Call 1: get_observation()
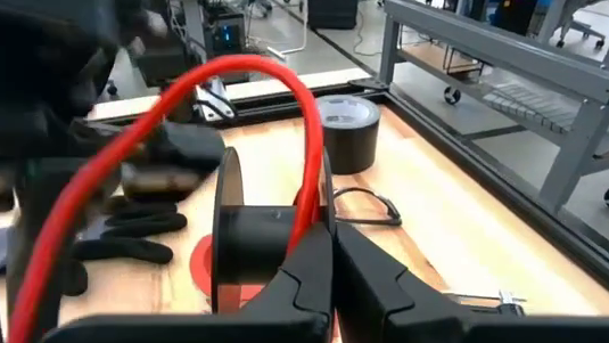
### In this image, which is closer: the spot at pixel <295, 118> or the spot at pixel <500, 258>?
spot at pixel <500, 258>

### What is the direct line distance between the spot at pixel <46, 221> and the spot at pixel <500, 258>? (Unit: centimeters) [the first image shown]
40

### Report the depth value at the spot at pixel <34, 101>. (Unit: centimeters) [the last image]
13

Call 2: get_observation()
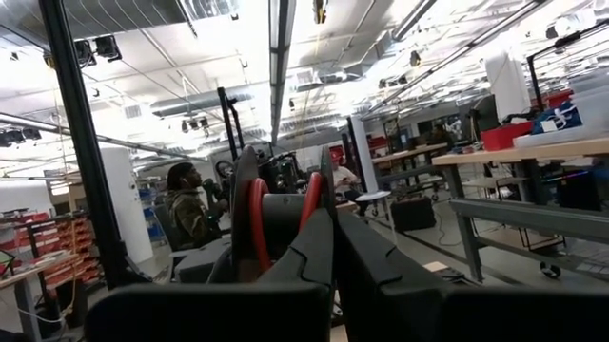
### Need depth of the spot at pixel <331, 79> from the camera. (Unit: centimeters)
534

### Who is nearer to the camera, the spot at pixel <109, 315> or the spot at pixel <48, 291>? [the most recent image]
spot at pixel <109, 315>

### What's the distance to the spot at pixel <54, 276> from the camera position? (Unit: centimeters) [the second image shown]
336

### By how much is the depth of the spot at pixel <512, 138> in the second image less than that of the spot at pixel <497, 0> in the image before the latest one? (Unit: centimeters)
129

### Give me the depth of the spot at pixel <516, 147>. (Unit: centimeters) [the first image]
202

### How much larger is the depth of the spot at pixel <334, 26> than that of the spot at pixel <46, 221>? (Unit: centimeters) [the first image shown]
361

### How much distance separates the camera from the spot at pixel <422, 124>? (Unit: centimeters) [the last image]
542

